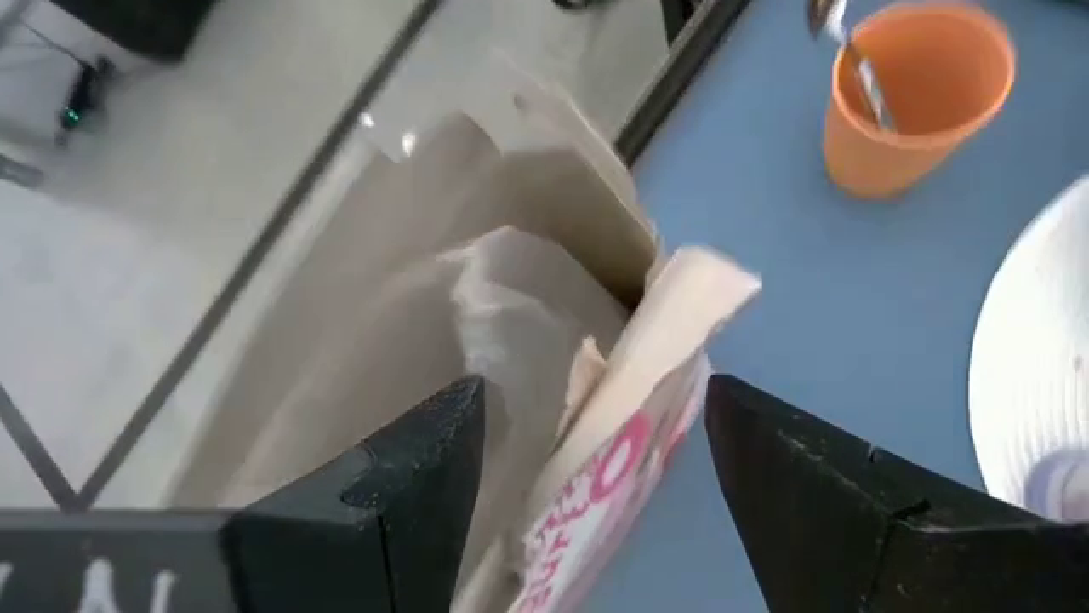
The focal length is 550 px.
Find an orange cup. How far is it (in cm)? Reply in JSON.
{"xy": [936, 45], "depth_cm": 28.6}
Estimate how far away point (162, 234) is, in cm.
181.4
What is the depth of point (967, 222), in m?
0.336
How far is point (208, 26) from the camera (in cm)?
195.9
